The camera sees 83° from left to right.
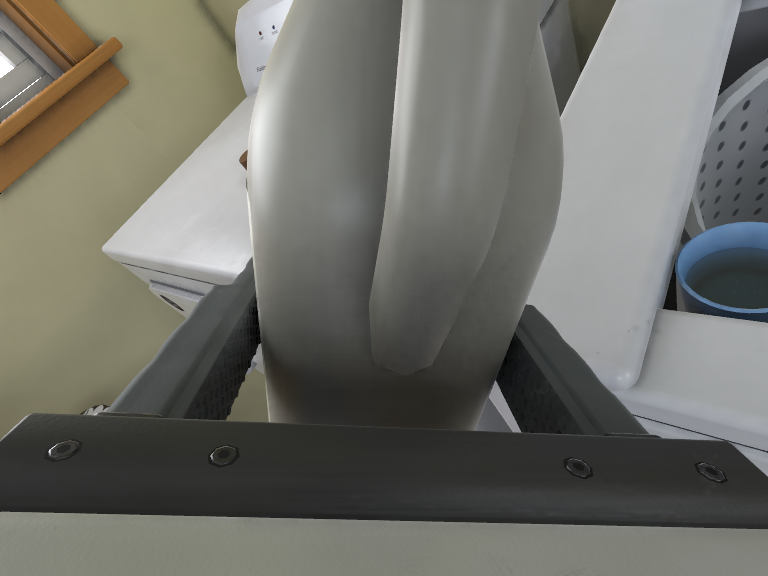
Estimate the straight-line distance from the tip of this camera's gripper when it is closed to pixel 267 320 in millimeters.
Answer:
91

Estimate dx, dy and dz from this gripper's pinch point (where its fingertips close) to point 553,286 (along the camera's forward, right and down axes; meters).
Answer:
(0.111, 0.130, 0.002)

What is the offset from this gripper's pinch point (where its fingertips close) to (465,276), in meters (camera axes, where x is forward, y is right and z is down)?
(-0.130, 0.020, 0.001)

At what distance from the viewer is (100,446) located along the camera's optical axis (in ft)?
0.223

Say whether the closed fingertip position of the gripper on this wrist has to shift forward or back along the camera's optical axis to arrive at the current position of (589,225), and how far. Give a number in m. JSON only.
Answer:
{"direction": "forward", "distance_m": 0.129}

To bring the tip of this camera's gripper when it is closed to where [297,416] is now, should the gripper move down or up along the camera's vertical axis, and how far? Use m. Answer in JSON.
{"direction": "down", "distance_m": 0.043}

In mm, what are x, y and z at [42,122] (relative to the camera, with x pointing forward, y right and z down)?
(983, -778, -377)

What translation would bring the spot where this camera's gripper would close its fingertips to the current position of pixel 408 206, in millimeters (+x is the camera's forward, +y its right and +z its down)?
(-139, 9, -10)

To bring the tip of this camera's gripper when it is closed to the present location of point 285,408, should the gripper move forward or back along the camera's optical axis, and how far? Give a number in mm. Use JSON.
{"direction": "back", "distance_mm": 71}

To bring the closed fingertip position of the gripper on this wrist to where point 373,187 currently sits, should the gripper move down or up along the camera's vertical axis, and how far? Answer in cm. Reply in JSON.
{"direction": "up", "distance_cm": 1.7}

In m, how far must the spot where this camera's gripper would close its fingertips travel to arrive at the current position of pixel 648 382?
0.184

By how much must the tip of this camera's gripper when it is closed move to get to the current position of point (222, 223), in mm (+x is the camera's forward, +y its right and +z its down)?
(464, -246, -97)

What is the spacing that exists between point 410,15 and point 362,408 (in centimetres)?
9.8

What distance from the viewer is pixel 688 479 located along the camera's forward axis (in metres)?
0.073

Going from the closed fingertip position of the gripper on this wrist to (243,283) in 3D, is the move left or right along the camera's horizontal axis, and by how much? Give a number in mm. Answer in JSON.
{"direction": "left", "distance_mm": 47}

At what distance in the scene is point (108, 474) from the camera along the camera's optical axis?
0.207ft

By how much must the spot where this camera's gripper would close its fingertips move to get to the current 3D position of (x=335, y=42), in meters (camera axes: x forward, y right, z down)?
(-0.121, -0.005, -0.046)

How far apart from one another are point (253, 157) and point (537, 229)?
0.223 feet

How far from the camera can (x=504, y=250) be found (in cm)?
9.6
